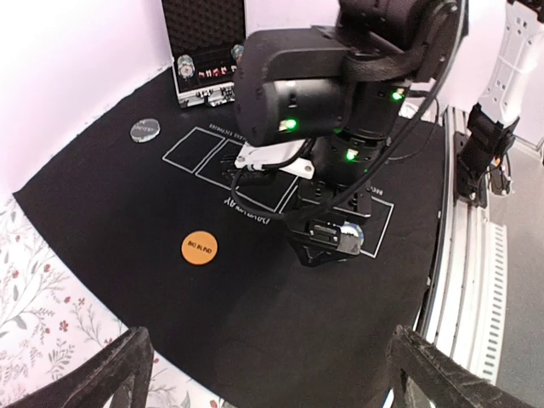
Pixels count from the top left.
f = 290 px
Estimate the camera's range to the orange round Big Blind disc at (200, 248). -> about 37.6 centimeters
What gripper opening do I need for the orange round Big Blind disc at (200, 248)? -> about 4.9 centimeters
